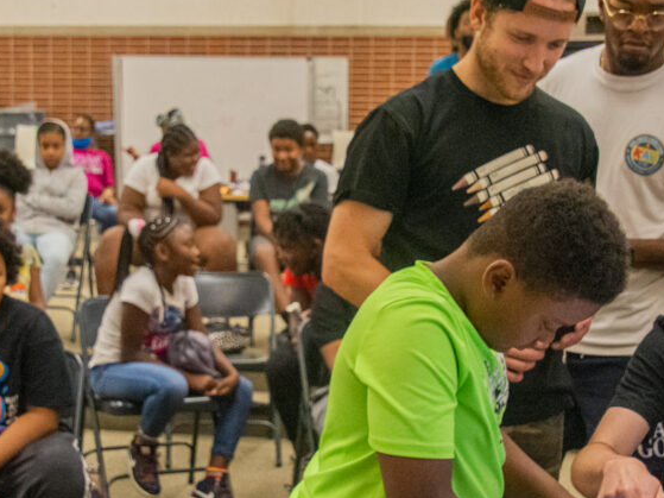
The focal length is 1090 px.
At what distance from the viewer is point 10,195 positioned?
615cm

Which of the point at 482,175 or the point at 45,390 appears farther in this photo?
the point at 45,390

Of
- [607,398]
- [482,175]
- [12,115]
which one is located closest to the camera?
[482,175]

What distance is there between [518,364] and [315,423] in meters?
1.77

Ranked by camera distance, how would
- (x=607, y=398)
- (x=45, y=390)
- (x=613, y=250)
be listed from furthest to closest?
(x=45, y=390) → (x=607, y=398) → (x=613, y=250)

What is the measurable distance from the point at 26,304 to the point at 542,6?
1785 millimetres

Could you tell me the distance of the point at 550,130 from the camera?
1945 mm

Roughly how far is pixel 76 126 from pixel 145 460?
7.30 metres

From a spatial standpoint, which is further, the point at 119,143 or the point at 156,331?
the point at 119,143

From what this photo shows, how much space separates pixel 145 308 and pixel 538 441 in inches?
89.7

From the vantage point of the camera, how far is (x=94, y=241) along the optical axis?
1077cm

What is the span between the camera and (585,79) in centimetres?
245

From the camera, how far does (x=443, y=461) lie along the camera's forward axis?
4.22ft

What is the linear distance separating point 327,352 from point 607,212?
1.45m

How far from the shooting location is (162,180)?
5.88 m

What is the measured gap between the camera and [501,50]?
71.8 inches

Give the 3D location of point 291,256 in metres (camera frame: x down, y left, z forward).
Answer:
(0.03, 0.16, 4.28)

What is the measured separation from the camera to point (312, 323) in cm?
306

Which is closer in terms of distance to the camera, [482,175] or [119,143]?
[482,175]

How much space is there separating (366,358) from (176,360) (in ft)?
9.30

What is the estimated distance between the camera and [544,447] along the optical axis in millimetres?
1988

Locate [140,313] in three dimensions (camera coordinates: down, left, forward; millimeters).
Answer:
(234, 694, 3968)

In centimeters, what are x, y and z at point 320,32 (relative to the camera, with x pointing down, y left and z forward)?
(-214, 11, 1091)
